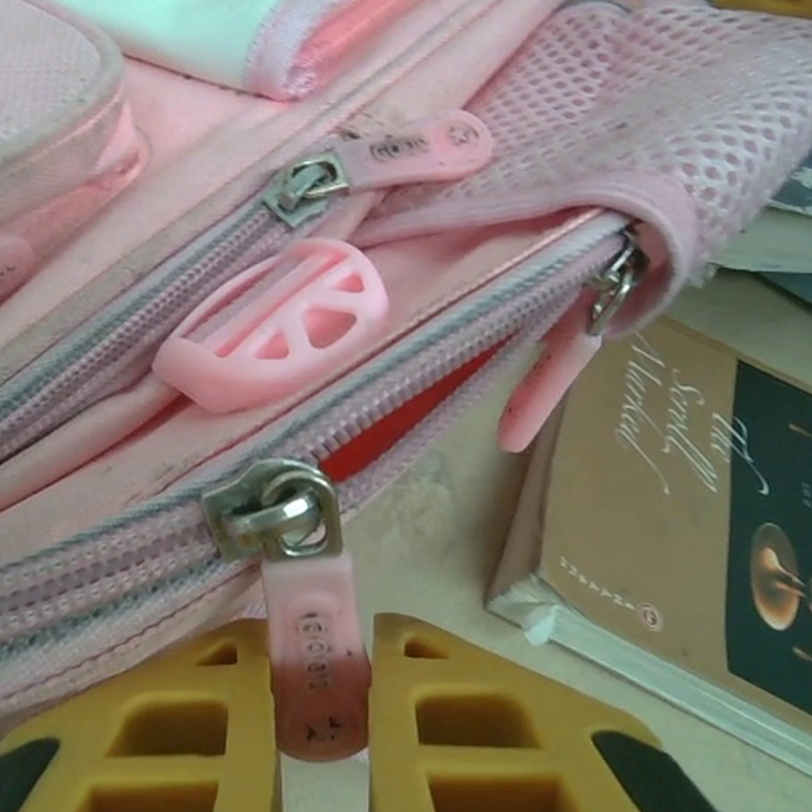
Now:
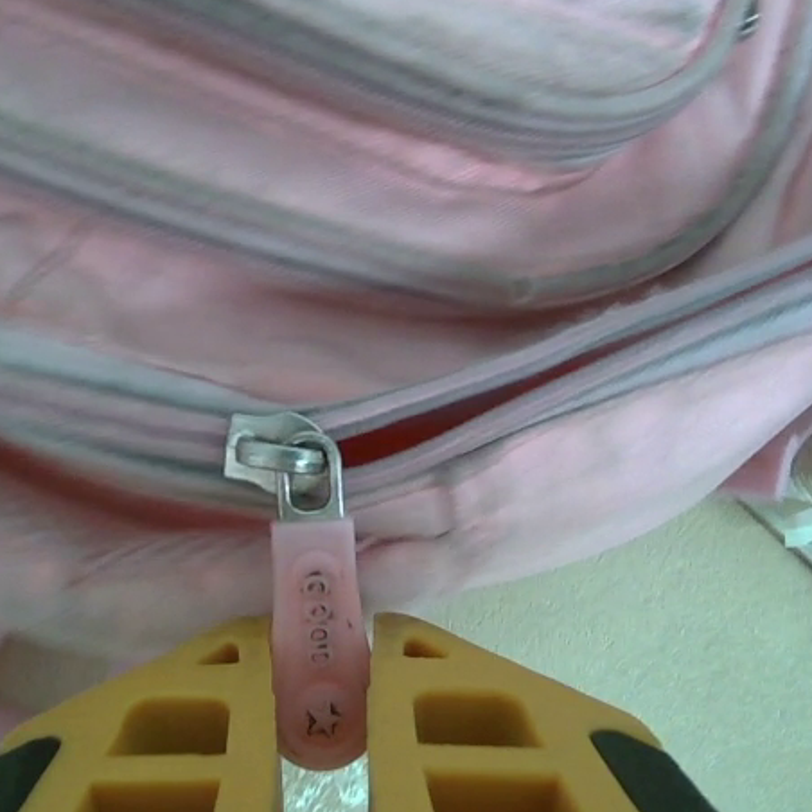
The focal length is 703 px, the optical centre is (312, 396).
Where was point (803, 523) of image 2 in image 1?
[534, 623]
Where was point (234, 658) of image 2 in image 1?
on the gripper
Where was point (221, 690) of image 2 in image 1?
on the gripper
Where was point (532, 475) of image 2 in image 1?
hidden
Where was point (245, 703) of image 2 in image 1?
on the gripper
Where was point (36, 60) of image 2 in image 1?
out of view
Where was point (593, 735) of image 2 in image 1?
on the gripper
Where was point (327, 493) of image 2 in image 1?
moved
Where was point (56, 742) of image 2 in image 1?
on the gripper
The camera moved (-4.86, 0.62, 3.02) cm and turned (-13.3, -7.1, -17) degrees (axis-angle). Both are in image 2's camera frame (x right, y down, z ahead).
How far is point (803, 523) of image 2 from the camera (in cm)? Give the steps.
Match in image 1: (534, 623)
Lens distortion: small
Without the rotation = (534, 623) rotated by (13.3, 7.1, 17) degrees = (565, 526)
Shift in x = 565 - 803 = -238 px
Pixels from centre = 565 - 312 = 253 px
Depth = (focal length * move right - pixels from centre * move ahead) / shift = (703 * (-4.86) - 253 * 3.02) / (-238) = (-3416.58 - 764.06) / (-238) = -4180.64 / (-238) = 17.6 cm
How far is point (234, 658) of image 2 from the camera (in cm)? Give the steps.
Match in image 1: it moves with the camera, so can't triangulate
Estimated depth ≈ 8.2 cm
